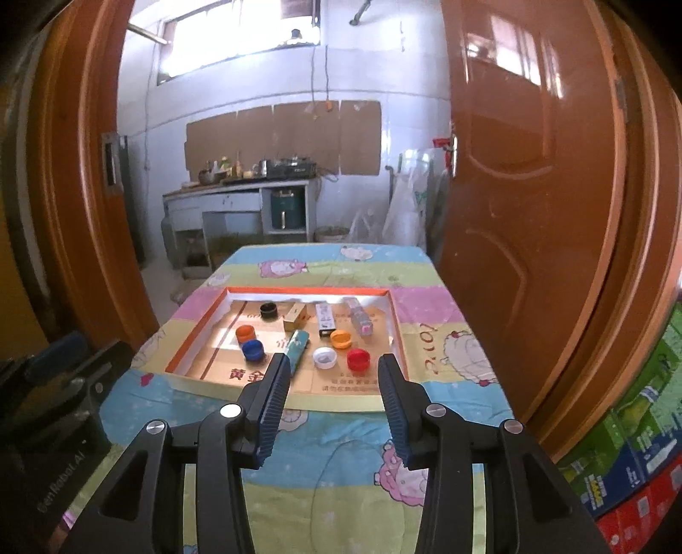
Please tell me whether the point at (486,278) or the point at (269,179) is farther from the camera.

the point at (269,179)

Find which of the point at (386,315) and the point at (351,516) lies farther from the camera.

the point at (386,315)

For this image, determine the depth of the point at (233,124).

1.84 m

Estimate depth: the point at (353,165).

1.99 m

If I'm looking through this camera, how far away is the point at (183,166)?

2.02 m

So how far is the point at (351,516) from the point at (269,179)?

1.81 m

